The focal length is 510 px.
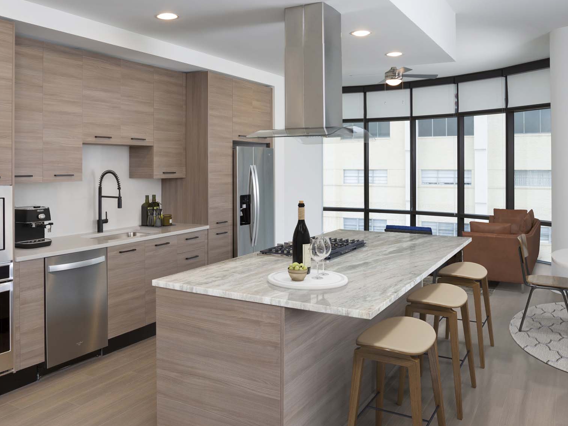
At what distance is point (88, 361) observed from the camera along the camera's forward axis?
154 inches

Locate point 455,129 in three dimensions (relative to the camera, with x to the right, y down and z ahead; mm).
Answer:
(2641, -1295, 8051)

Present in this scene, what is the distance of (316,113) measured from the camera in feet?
11.3

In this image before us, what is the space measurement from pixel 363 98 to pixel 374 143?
0.79m

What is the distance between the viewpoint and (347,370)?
3.01 meters

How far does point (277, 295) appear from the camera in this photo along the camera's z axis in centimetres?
233

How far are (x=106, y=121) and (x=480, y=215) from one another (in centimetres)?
582

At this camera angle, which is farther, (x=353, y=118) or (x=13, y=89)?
(x=353, y=118)

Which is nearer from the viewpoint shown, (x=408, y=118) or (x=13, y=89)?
(x=13, y=89)

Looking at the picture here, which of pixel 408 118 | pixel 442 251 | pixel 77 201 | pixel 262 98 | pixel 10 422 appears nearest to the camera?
pixel 10 422

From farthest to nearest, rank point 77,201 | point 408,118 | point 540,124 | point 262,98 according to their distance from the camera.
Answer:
1. point 408,118
2. point 540,124
3. point 262,98
4. point 77,201

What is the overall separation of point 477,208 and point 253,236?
395 centimetres

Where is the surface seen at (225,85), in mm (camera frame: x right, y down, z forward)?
(-623, -1365, 5356)

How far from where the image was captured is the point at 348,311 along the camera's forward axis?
212 cm

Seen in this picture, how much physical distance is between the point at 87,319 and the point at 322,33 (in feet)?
8.84

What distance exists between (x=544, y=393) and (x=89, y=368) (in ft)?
10.3

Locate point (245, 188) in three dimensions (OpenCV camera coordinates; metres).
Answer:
(-0.44, -0.27, 5.61)

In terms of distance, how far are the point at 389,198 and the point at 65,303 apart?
610cm

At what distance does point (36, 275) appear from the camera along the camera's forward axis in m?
3.43

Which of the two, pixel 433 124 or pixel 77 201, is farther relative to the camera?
pixel 433 124

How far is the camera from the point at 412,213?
333 inches

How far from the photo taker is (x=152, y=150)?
4812 millimetres

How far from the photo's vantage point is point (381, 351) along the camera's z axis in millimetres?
2408
